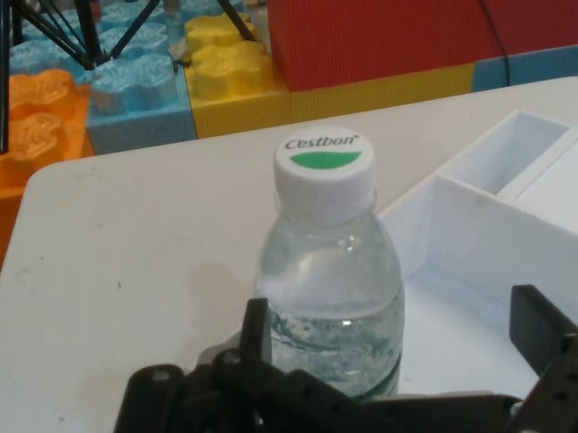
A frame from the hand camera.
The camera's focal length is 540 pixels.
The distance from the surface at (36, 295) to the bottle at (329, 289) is 11.0 inches.
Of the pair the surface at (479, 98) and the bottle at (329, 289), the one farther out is the surface at (479, 98).
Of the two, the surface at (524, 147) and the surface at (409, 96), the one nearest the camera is the surface at (524, 147).
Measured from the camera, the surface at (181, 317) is 14.1 inches away.
